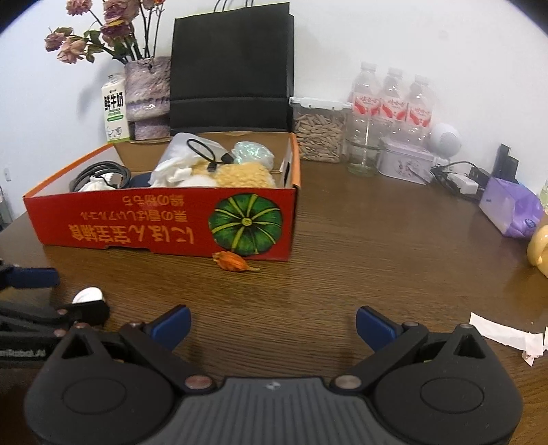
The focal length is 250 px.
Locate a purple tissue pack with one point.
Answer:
(512, 206)

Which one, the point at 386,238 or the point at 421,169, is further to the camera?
the point at 421,169

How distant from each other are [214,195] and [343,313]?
130 mm

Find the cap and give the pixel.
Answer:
(87, 295)

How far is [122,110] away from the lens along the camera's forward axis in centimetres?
48.5

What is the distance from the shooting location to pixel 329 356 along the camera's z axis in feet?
0.49

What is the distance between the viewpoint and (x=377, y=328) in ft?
0.35

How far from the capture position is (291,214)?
0.20m

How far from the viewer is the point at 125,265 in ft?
0.70

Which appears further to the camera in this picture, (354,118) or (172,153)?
(354,118)

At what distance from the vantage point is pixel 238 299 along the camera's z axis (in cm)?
18.8

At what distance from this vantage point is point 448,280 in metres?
0.21

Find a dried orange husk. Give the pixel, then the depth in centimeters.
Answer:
[234, 262], 20.7 centimeters

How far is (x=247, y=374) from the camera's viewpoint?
0.14 m

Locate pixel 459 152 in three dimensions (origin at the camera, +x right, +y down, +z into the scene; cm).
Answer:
(46.1, -23.7, 48.0)

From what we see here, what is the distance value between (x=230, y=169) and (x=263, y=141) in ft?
0.45

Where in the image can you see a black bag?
(231, 68)

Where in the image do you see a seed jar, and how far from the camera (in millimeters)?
(320,131), 445 millimeters

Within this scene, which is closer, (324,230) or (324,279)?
(324,279)

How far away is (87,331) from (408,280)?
23.6 cm

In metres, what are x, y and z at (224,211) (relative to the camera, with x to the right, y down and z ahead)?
(-0.039, -0.028, 0.194)

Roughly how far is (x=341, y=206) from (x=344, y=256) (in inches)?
4.24
